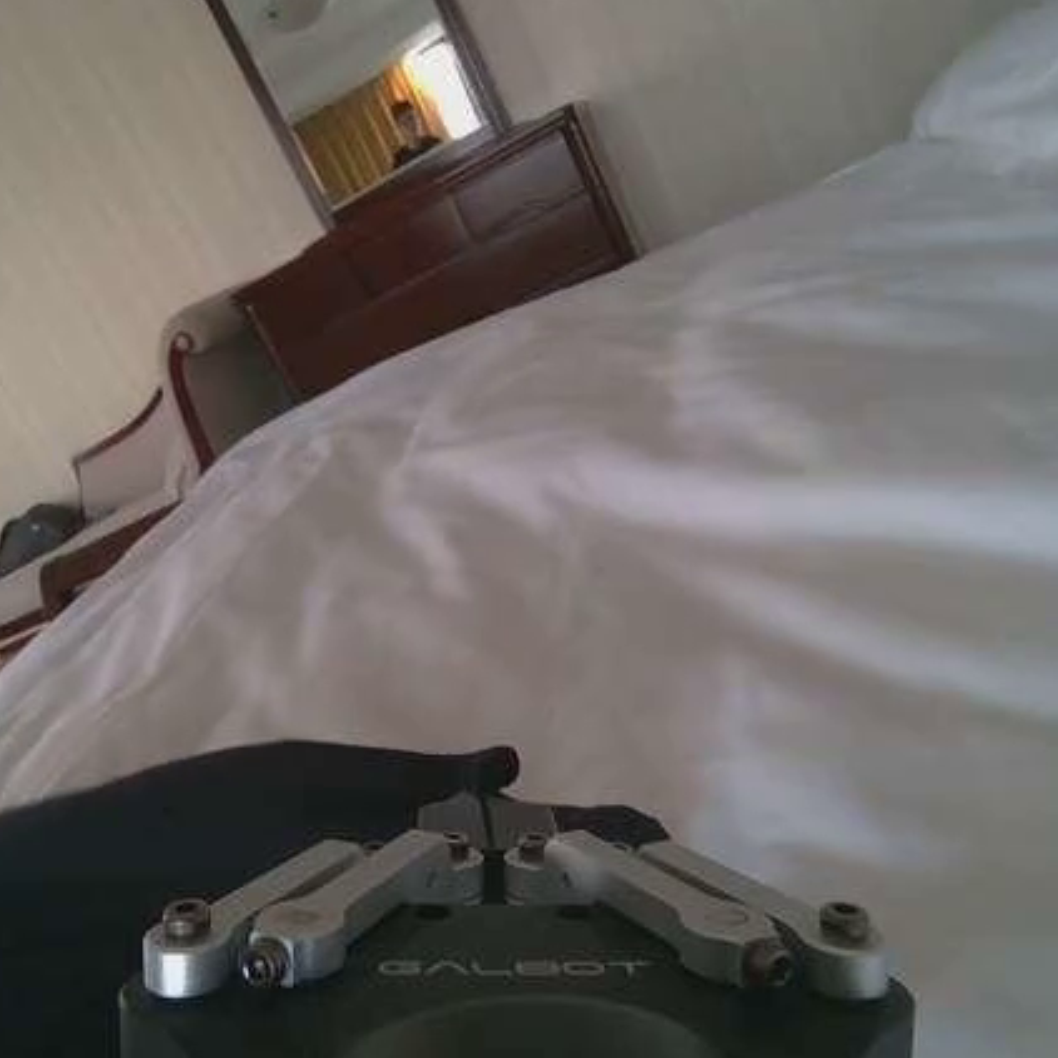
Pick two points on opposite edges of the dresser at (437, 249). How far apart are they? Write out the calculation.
Real size ≈ 113.9 cm
Edges: (256, 327), (602, 179)
Apparent size = √((602 − 256)² + (327 − 179)²) = 376 px
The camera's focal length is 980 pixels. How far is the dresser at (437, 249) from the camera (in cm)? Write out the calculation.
Depth = focal length × real size ÷ apparent size = 980 × 113.9 ÷ 376 = 296.9 cm
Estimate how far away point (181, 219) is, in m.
3.458
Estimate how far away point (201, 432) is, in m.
3.010
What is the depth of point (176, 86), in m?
3.255
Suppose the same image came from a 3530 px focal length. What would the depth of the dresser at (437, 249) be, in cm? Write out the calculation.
Depth = focal length × real size ÷ apparent size = 3530 × 113.9 ÷ 376 = 1069.3 cm
